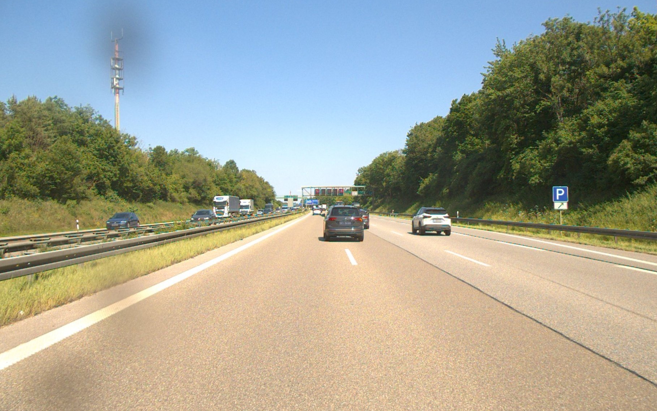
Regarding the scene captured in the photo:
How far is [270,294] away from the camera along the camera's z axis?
33.7ft

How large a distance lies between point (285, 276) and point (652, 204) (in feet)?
82.9

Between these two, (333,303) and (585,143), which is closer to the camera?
(333,303)

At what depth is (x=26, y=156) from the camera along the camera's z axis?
210 ft

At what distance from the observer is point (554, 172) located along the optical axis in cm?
5359

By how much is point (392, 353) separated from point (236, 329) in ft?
7.20

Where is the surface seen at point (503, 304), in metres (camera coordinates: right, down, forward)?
(2.84, 1.53, 9.42)

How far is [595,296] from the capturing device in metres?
10.3

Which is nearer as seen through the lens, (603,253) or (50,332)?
(50,332)

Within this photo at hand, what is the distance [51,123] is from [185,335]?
7786 cm

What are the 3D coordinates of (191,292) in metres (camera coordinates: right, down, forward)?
(-2.41, 1.46, 10.29)

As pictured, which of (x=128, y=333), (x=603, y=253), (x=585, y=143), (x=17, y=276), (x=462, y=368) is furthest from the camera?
(x=585, y=143)

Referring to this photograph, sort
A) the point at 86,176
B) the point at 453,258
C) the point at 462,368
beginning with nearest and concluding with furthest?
the point at 462,368, the point at 453,258, the point at 86,176

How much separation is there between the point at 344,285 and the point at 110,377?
6.78 meters

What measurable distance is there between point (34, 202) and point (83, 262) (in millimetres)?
53468

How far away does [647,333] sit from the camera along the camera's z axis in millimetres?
7186

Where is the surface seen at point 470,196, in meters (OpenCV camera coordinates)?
(17.59, -1.10, 71.95)

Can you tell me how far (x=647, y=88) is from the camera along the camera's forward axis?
37413 mm

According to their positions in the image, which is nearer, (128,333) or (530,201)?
(128,333)

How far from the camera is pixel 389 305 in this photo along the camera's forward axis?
9206mm

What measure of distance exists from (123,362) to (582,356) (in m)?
4.69

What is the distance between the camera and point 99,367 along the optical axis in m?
5.56

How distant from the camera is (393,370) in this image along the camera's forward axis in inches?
218
